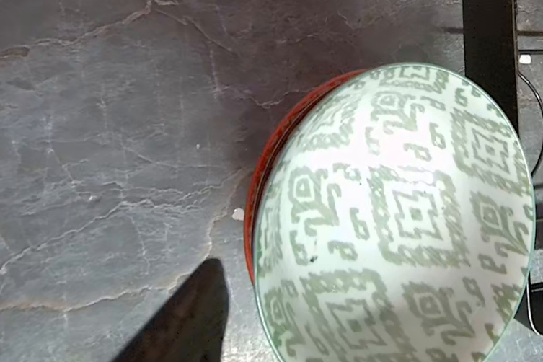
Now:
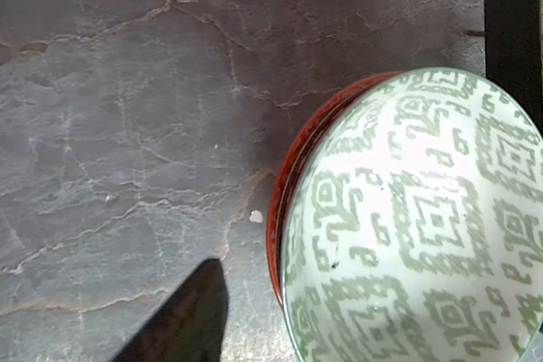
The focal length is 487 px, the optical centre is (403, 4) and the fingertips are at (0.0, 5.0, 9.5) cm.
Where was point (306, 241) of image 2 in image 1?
[283, 236]
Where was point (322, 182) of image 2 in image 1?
[299, 178]
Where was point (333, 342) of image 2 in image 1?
[310, 334]
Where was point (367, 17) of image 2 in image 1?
[347, 16]
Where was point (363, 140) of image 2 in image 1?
[340, 136]
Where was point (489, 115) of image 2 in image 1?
[463, 109]
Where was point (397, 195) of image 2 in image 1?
[376, 189]
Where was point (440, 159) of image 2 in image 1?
[418, 154]
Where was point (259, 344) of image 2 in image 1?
[243, 339]
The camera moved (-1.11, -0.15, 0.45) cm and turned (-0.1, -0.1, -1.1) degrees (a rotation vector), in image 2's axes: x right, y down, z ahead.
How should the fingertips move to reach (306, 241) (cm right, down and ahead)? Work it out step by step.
Match in image 1: (283, 236)
Lens distortion: small
Corrected for the turn = (283, 236) rotated by (0.1, 0.1, 1.1) degrees = (280, 233)
Disparity in x = 280 - 306 = -26 px
Pixels from centre = 280 - 403 = -123 px
Depth = (focal length * move right - pixels from centre * move ahead) / disparity = (487 * (-1.11) - (-123) * 0.45) / (-26) = (-540.57 - (-55.35)) / (-26) = -485.22 / (-26) = 18.7 cm
Right of the camera: about -3.7 cm
Down from the camera: about 8.5 cm
Offset = (right, down, depth) - fingertips = (-3.7, 8.5, 18.7) - (0.0, 5.0, 9.5) = (-3.7, 3.5, 9.2) cm
Between the fingers? no
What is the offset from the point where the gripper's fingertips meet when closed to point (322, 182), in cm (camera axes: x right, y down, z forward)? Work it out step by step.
Match in image 1: (299, 178)
Lens distortion: small
Corrected for the turn = (299, 178) rotated by (0.1, 0.1, 1.1) degrees = (297, 175)
Disparity in x = 297 - 322 = -25 px
Pixels from centre = 297 - 403 = -106 px
Depth = (focal length * move right - pixels from centre * move ahead) / disparity = (487 * (-1.11) - (-106) * 0.45) / (-25) = (-540.57 - (-47.7)) / (-25) = -492.87 / (-25) = 19.7 cm
Right of the camera: about -3.3 cm
Down from the camera: about 6.8 cm
Offset = (right, down, depth) - fingertips = (-3.3, 6.8, 19.7) - (0.0, 5.0, 9.5) = (-3.3, 1.8, 10.2) cm
Between the fingers? no
